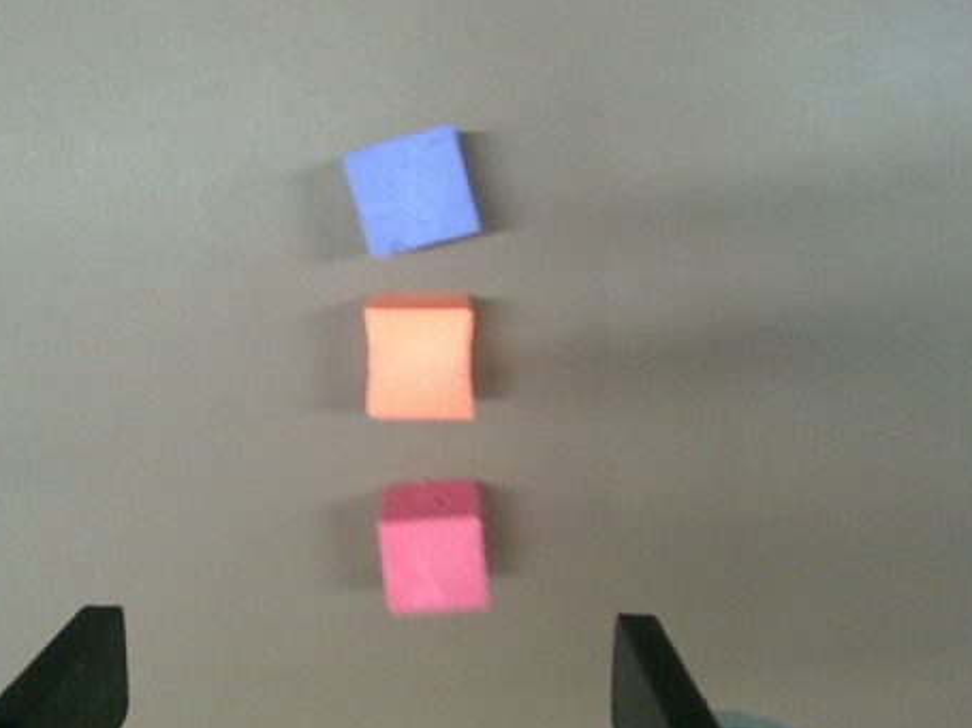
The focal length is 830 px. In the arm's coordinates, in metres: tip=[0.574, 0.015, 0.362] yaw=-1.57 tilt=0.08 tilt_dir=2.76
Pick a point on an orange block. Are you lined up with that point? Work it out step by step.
Orange block: at (419, 334)
Spot straight below the gripper: (422, 366)
Offset right in the picture ≈ -0.001 m
Offset up in the picture ≈ 0.019 m
Picture right, in the arm's axes = (cos(yaw), sin(yaw)) = (cos(-1.57), sin(-1.57)) = (0.001, -1.000)
Picture up, in the arm's axes = (-sin(yaw), cos(yaw)) = (1.000, 0.001)
Move = offset right · picture right + offset up · picture up = -0.001 · (0.001, -1.000) + 0.019 · (1.000, 0.001) = (0.019, 0.001) m
Goal = tip + move = (0.574, 0.015) + (0.019, 0.001) = (0.593, 0.016) m
Distance to move = √(0.019² + 0.001²) = 0.019 m
Lined up (within 0.02 m)? 0.019 < 0.02, so yes
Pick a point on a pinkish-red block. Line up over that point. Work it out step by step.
Pinkish-red block: at (432, 558)
Spot straight below the gripper: (422, 366)
Offset right in the picture ≈ 0.004 m
Offset up in the picture ≈ -0.115 m
Picture right, in the arm's axes = (cos(yaw), sin(yaw)) = (cos(-1.57), sin(-1.57)) = (0.001, -1.000)
Picture up, in the arm's axes = (-sin(yaw), cos(yaw)) = (1.000, 0.001)
Move = offset right · picture right + offset up · picture up = 0.004 · (0.001, -1.000) + (-0.115) · (1.000, 0.001) = (-0.115, -0.004) m
Goal = tip + move = (0.574, 0.015) + (-0.115, -0.004) = (0.459, 0.011) m
Distance to move = √((-0.115)² + (-0.004)²) = 0.115 m
Already lined up (within 0.02 m)? 0.115 ≥ 0.02, so no
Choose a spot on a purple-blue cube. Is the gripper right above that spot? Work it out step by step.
Purple-blue cube: at (409, 180)
Spot straight below the gripper: (422, 366)
Offset right in the picture ≈ -0.005 m
Offset up in the picture ≈ 0.105 m
Picture right, in the arm's axes = (cos(yaw), sin(yaw)) = (cos(-1.57), sin(-1.57)) = (0.001, -1.000)
Picture up, in the arm's axes = (-sin(yaw), cos(yaw)) = (1.000, 0.001)
Move = offset right · picture right + offset up · picture up = -0.005 · (0.001, -1.000) + 0.105 · (1.000, 0.001) = (0.105, 0.005) m
Goal = tip + move = (0.574, 0.015) + (0.105, 0.005) = (0.679, 0.020) m
Distance to move = √(0.105² + 0.005²) = 0.105 m
Lined up (within 0.02 m)? 0.105 ≥ 0.02, so no
